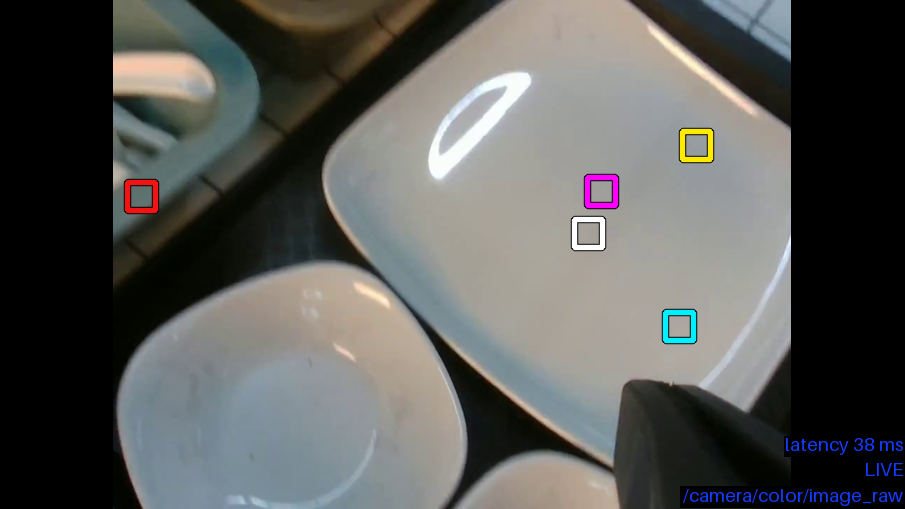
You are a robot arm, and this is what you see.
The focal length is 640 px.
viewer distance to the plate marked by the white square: 339 mm
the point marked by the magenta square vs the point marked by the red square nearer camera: the point marked by the red square
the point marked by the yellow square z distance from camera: 376 mm
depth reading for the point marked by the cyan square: 330 mm
